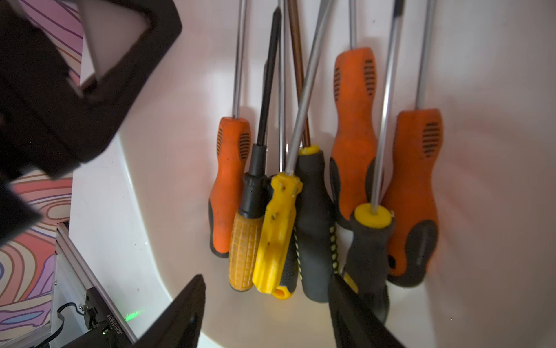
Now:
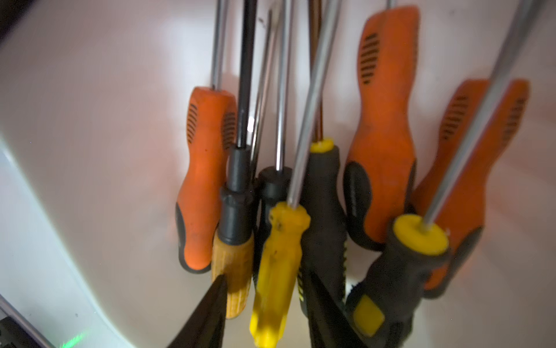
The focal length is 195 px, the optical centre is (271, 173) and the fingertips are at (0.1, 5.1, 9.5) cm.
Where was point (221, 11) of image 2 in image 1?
[239, 64]
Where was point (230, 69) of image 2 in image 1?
[245, 103]
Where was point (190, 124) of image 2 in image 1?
[218, 142]
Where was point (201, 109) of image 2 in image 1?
[224, 131]
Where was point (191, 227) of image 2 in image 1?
[217, 216]
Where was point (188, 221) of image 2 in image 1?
[215, 211]
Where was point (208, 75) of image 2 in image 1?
[231, 108]
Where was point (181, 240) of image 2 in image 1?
[211, 228]
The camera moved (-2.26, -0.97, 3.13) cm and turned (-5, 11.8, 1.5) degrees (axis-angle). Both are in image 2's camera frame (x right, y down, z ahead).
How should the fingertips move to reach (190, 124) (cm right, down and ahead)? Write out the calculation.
In image 1: (218, 142)
Lens distortion: small, but non-square pixels can throw off triangulation
Depth by eye ≈ 8.1 cm
Right of the camera = (x − centre x) × depth ÷ focal length = (190 − 271) × 8.1 ÷ 195 = -3.4 cm
Down from the camera = (y − centre y) × depth ÷ focal length = (124 − 173) × 8.1 ÷ 195 = -2.0 cm
From the fingertips = (right, down, depth) − fingertips = (-3.4, -2.0, 8.1) − (0.1, 5.1, 9.5) = (-3.5, -7.1, -1.4) cm
If I closed now, would that point be between the fingertips? no
